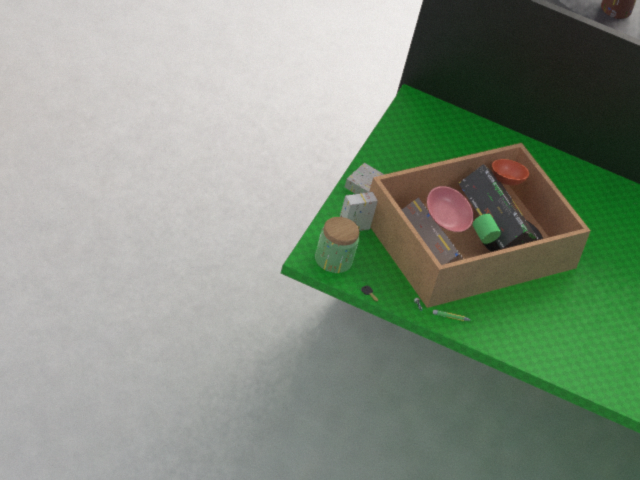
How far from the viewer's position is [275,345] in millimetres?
5921

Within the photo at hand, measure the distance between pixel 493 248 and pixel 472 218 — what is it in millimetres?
106

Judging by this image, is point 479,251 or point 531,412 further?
point 531,412

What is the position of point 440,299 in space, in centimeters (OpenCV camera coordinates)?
(26.4, 13.0, 504.3)

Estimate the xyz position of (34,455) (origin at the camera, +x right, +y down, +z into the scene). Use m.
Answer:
(-0.684, 0.516, 5.514)

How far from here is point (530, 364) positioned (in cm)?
497.7

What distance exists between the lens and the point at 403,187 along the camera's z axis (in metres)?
5.19

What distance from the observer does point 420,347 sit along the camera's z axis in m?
6.01

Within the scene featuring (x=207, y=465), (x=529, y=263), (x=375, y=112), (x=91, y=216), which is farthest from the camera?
(x=375, y=112)

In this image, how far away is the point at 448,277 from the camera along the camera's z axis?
16.395 ft

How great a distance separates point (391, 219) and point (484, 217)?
0.687 feet

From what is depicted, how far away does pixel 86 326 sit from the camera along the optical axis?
584.3cm

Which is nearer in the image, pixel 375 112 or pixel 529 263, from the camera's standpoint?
pixel 529 263

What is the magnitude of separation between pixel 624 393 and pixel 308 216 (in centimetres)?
154.0

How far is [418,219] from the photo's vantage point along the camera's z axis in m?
5.12

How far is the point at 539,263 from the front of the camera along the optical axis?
5.13 meters

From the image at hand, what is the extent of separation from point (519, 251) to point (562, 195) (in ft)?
0.73
